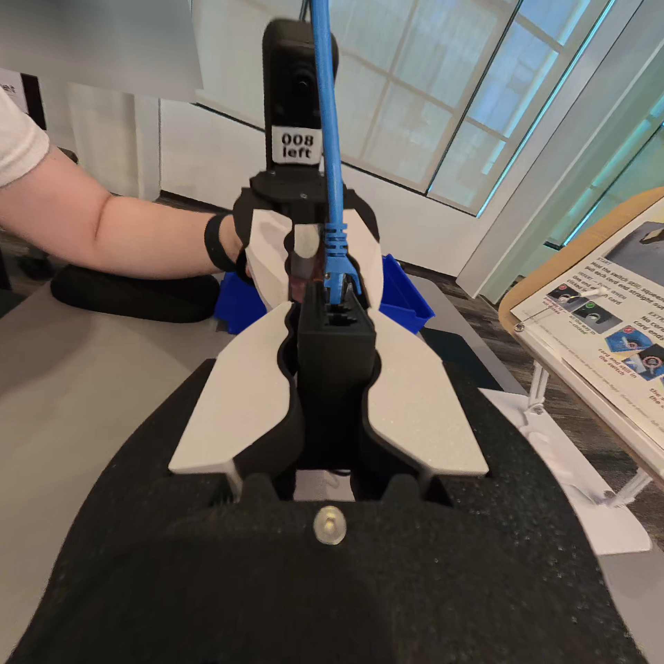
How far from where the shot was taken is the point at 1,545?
0.558ft

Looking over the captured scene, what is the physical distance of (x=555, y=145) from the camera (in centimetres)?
266.2

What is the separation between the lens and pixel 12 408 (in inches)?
8.97

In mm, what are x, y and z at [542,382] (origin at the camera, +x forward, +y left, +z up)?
(412, -311, -74)

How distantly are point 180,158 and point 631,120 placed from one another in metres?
3.911

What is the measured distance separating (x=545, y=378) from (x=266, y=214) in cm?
43.9

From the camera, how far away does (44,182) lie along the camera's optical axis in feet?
0.918

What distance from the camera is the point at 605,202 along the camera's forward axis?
333.8cm

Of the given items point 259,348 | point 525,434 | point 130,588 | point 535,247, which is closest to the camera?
point 130,588

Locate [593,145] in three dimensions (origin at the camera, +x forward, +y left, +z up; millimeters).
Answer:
(2590, -2436, 1732)

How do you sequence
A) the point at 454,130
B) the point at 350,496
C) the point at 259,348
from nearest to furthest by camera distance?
the point at 259,348 < the point at 350,496 < the point at 454,130

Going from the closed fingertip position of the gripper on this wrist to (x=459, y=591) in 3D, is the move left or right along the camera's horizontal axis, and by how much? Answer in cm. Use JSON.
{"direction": "right", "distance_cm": 1.9}

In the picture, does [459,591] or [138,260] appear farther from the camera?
[138,260]

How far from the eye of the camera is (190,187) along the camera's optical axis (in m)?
2.495

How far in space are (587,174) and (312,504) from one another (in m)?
3.903

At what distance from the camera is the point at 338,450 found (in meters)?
0.095

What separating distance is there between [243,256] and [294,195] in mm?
94

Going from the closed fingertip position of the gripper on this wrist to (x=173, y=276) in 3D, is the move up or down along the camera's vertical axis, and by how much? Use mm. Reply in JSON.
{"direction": "up", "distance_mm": 60}

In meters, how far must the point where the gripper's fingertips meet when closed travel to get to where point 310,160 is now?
0.155

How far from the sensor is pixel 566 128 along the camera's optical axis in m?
2.591

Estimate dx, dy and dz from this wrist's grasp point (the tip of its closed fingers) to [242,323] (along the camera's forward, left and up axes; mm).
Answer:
(222, 116, 1)

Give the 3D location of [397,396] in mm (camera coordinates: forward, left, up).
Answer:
(79, -19, -18)

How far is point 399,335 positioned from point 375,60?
3081mm

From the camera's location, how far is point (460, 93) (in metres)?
2.463

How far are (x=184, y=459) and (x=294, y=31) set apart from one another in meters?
0.218

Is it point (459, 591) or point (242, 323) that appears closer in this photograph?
point (459, 591)

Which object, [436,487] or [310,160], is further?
[310,160]
